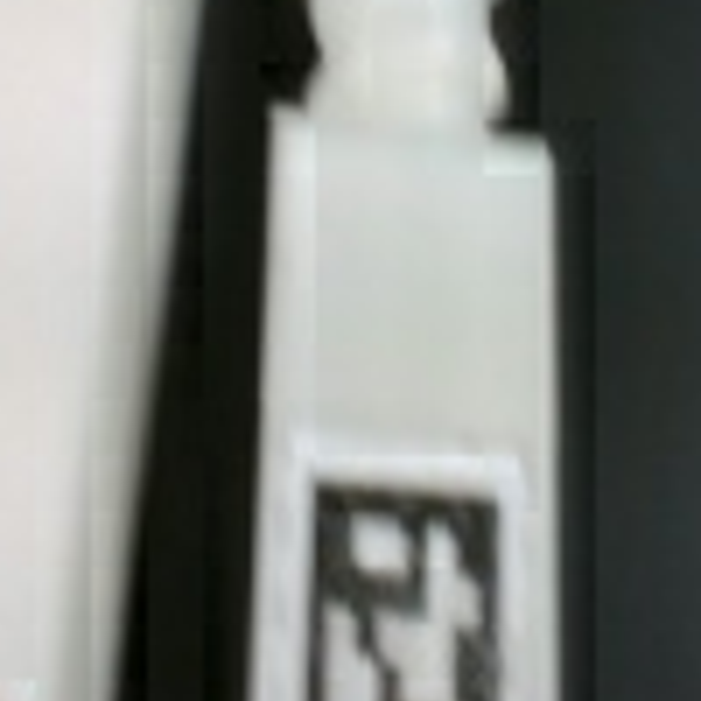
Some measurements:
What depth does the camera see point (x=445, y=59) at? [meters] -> The camera is 0.129m from point (x=445, y=59).
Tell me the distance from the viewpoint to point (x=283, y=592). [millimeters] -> Somewhere near 111mm.
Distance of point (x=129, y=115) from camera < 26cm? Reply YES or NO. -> YES.
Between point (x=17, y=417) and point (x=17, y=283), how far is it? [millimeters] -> 8mm
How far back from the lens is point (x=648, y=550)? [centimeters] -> About 14.4cm.
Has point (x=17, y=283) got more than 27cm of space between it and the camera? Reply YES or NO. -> NO.
